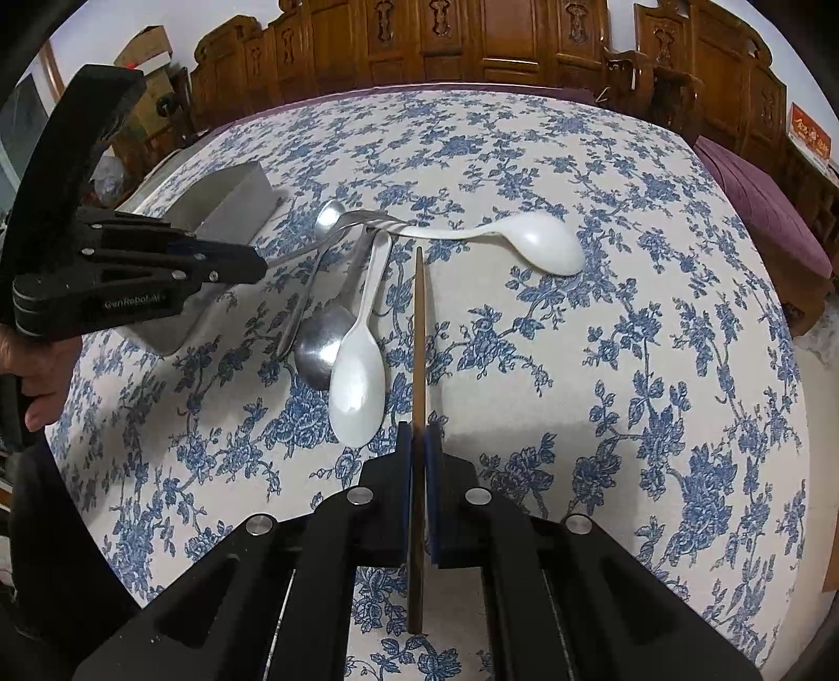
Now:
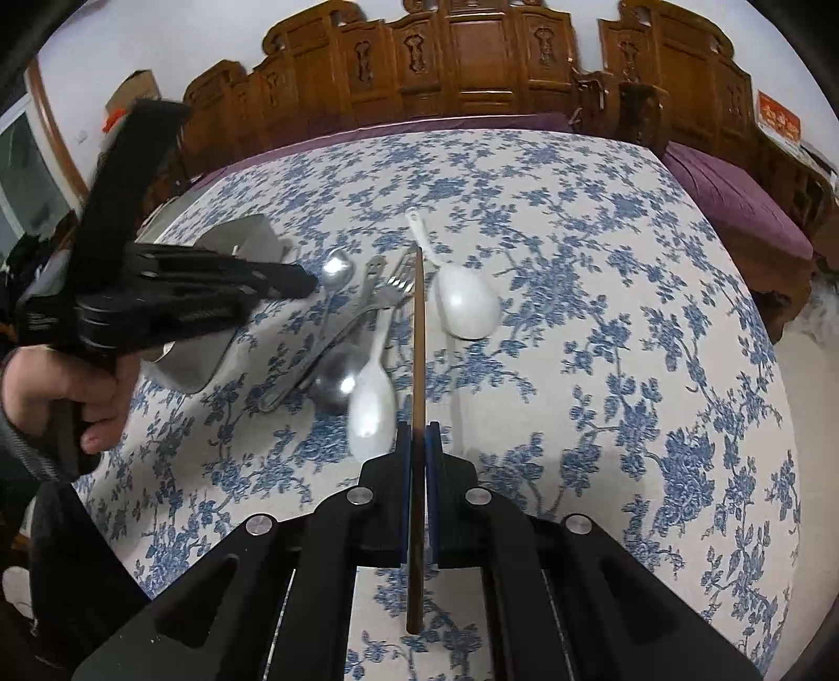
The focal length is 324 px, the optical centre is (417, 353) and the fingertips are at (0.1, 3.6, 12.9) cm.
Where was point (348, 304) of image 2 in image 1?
[340, 261]
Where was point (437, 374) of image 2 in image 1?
[436, 351]
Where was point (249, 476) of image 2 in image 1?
[215, 454]
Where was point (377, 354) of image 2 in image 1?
[367, 318]
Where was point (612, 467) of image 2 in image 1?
[631, 483]
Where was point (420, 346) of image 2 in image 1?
[421, 318]
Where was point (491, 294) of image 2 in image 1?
[506, 263]
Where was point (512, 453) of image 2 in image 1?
[519, 456]
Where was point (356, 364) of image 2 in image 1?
[343, 331]
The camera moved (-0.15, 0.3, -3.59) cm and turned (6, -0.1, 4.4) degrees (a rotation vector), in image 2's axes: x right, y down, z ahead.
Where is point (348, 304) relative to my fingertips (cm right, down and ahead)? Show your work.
Same point in image 1: (340, 261)
Lens distortion: too large to triangulate
Depth by eye ≈ 27.3 cm
Right of the camera ≈ -6.0 cm
Down from the camera ≈ -4.3 cm
From the fingertips = (right, down, depth) − fingertips = (-6.0, -4.3, 27.3) − (0.1, 3.6, 12.9) = (-6.1, -7.9, 14.4) cm
Between the fingers? no
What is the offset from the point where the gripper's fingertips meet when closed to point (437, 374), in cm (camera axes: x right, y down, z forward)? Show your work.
Same point in image 1: (436, 351)
Lens distortion: small
Corrected for the turn = (436, 351) rotated by (-6, 0.1, -4.4) degrees = (438, 384)
Parallax in y = 384 − 374 = 10 px
Pixels from centre = 384 − 353 = 31 px
Depth = (focal length × move down − pixels from centre × move ahead) ÷ parallax = (324 × 0.3 − 31 × (-3.59)) ÷ 10 = (97.2 − (-111.29)) ÷ 10 = 208.49 ÷ 10 = 20.8 cm
Right of the camera = (x − centre x) × depth ÷ focal length = (437 − 417) × 20.8 ÷ 324 = 1.3 cm
Down from the camera = (y − centre y) × depth ÷ focal length = (374 − 353) × 20.8 ÷ 324 = 1.3 cm
From the fingertips = (right, down, depth) − fingertips = (1.3, 1.3, 20.8) − (0.1, 3.6, 12.9) = (1.2, -2.3, 7.9) cm
Between the fingers? no
